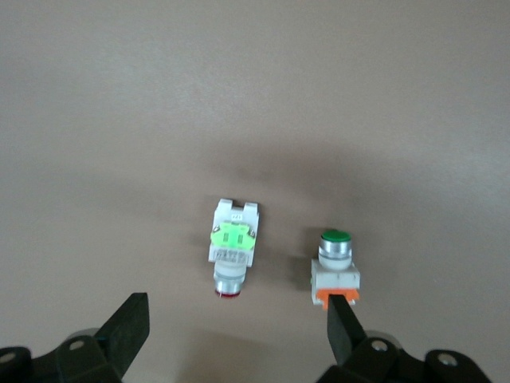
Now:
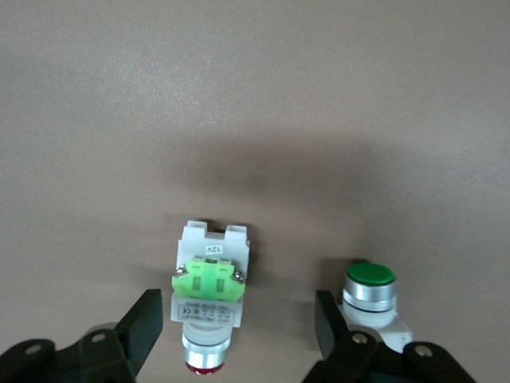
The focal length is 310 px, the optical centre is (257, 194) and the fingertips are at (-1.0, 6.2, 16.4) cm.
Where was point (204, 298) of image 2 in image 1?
[230, 246]
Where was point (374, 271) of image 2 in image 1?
[338, 234]
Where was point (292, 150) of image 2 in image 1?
[289, 154]
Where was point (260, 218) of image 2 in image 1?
[266, 199]
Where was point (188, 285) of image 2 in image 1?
[220, 238]
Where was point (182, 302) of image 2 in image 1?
[216, 248]
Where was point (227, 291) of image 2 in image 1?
[244, 243]
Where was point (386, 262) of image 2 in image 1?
[348, 230]
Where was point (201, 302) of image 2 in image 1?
[228, 249]
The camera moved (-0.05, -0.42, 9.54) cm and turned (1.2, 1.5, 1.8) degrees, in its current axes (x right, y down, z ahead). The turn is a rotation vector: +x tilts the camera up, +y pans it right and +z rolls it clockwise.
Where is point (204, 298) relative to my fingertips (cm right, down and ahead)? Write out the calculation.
Same point in image 1: (230, 246)
Lens distortion: small
Corrected for the turn = (230, 246) rotated by (-1.2, -1.5, -1.8) degrees = (223, 254)
Parallax in y = 254 − 298 = -44 px
Pixels from centre = 254 − 194 = 60 px
Depth = (focal length × move down − pixels from centre × move ahead) ÷ parallax = (310 × (-0.42) − 60 × 9.54) ÷ (-44) = (-130.2 − 572.4) ÷ (-44) = -702.6 ÷ (-44) = 16.0 cm
Right of the camera = (x − centre x) × depth ÷ focal length = (204 − 257) × 16.0 ÷ 310 = -2.7 cm
Down from the camera = (y − centre y) × depth ÷ focal length = (298 − 194) × 16.0 ÷ 310 = 5.4 cm
Offset = (right, down, depth) − fingertips = (-2.7, 5.4, 16.0) − (-1.0, 6.2, 16.4) = (-1.7, -0.8, -0.4) cm
Is that point where the fingertips would close? yes
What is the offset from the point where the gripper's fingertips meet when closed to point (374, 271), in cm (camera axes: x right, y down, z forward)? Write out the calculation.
Same point in image 1: (338, 234)
Lens distortion: small
Corrected for the turn = (338, 234) rotated by (-1.2, -1.5, -1.8) degrees = (331, 238)
Parallax in x = 331 − 374 = -43 px
Pixels from centre = 331 − 257 = 74 px
Depth = (focal length × move right − pixels from centre × move ahead) ÷ parallax = (310 × (-0.05) − 74 × 9.54) ÷ (-43) = (-15.5 − 705.96) ÷ (-43) = -721.46 ÷ (-43) = 16.8 cm
Right of the camera = (x − centre x) × depth ÷ focal length = (374 − 257) × 16.8 ÷ 310 = 6.3 cm
Down from the camera = (y − centre y) × depth ÷ focal length = (271 − 194) × 16.8 ÷ 310 = 4.2 cm
Offset = (right, down, depth) − fingertips = (6.3, 4.2, 16.8) − (-1.0, 6.2, 16.4) = (7.3, -2.0, 0.4) cm
Is that point where the fingertips would close? no
